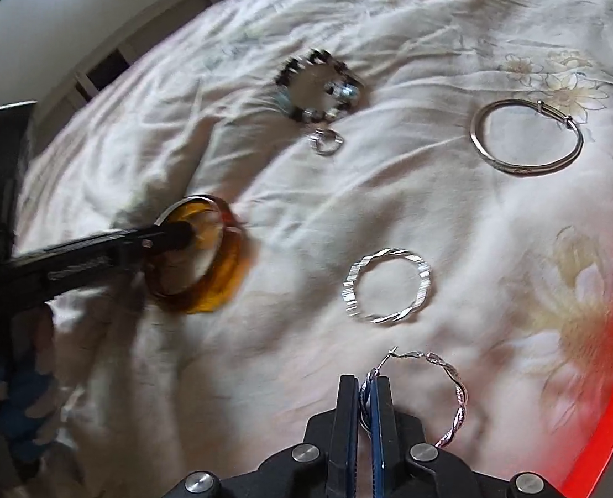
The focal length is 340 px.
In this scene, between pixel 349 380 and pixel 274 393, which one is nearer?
pixel 349 380

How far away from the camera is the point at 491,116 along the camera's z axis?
184mm

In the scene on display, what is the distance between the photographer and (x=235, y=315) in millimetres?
173

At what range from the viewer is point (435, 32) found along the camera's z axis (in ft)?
0.752

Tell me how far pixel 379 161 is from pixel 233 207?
9.6cm

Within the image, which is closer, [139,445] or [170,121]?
[139,445]

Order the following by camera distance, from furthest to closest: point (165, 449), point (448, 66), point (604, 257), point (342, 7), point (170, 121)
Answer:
point (342, 7), point (170, 121), point (448, 66), point (165, 449), point (604, 257)

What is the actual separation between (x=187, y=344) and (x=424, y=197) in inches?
5.88

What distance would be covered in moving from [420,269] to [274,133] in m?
0.149

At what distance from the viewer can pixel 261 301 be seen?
6.75 inches

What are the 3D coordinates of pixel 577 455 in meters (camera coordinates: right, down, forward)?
(0.100, 0.075, 0.079)

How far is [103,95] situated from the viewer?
618mm

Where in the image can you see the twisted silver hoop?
(452, 397)

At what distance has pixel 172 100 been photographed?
31.7 cm

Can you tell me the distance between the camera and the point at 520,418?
98mm

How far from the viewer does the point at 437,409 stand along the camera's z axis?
11.3 centimetres

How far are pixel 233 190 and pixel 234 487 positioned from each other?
19.1 cm

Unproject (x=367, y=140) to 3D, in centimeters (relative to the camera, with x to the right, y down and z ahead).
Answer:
(3.6, -6.8, 20.2)
